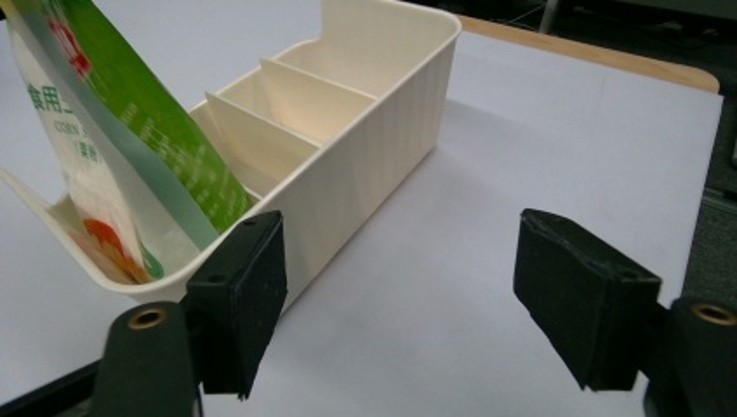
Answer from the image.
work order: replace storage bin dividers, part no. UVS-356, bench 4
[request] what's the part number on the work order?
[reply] the part number is UVS-356.
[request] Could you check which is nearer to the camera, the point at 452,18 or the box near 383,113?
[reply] The box near 383,113
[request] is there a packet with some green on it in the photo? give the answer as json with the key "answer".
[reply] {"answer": "yes"}
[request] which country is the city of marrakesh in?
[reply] morocco
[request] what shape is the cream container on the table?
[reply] it's a long rectangular shape with rounded corners.
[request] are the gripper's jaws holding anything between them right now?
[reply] no, there's nothing between the jaws.
